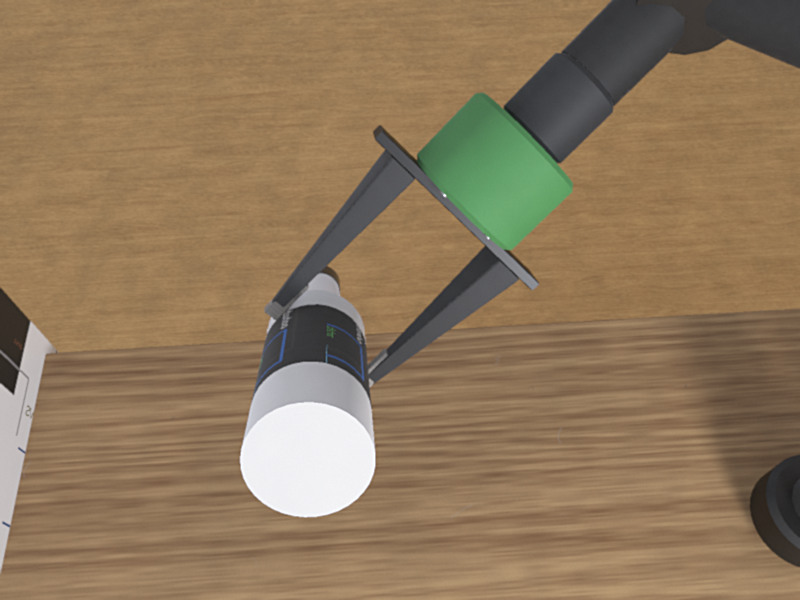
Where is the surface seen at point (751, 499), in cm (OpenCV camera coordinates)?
(23.7, 13.5, 50.1)

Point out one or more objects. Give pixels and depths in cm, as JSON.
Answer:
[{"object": "bottle", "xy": [311, 407], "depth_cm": 32.2}]

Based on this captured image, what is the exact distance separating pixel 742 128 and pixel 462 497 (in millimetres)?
1305

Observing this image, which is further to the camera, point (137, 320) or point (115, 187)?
point (115, 187)

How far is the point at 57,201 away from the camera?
4.737 feet

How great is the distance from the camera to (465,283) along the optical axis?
0.423 metres

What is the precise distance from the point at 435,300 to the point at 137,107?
133.5cm

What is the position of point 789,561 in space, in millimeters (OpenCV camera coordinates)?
(252, 169, 480)

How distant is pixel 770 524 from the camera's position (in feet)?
1.556

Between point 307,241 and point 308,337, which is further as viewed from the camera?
point 307,241

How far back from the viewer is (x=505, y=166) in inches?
14.59

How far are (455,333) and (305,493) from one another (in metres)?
0.261

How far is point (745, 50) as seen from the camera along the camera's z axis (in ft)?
5.394

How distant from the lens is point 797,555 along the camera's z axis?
1.536 feet

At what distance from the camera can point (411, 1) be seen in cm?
174.2

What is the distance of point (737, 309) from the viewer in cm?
130.4

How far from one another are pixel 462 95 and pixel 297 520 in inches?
48.94

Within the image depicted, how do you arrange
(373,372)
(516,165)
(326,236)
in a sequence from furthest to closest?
(373,372) > (326,236) > (516,165)
